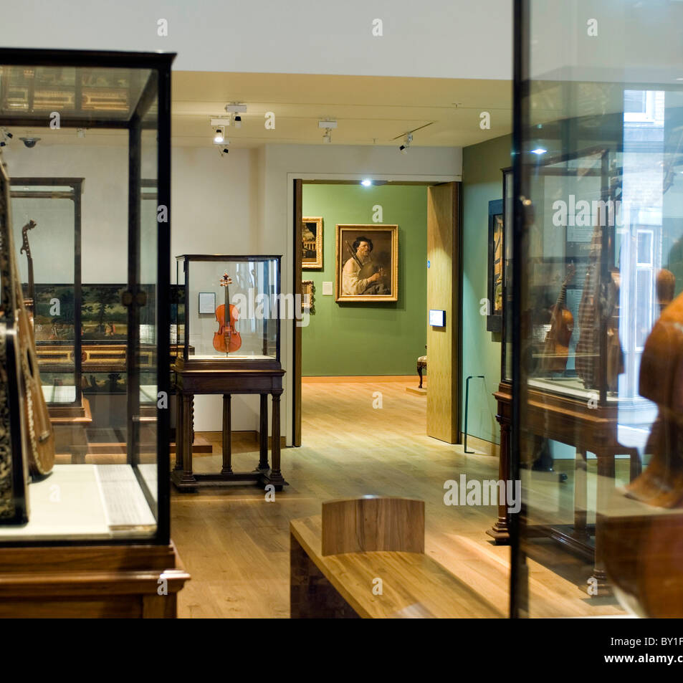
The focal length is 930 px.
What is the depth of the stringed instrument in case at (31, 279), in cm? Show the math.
Endpoints: (33, 219), (32, 326)
Real size ≈ 25.7 cm
Size in the image = √((33 - 32)² + (326 - 219)²) = 107 px
Depth = focal length × real size / size in the image = 930 × 25.7 / 107 = 223.4 cm
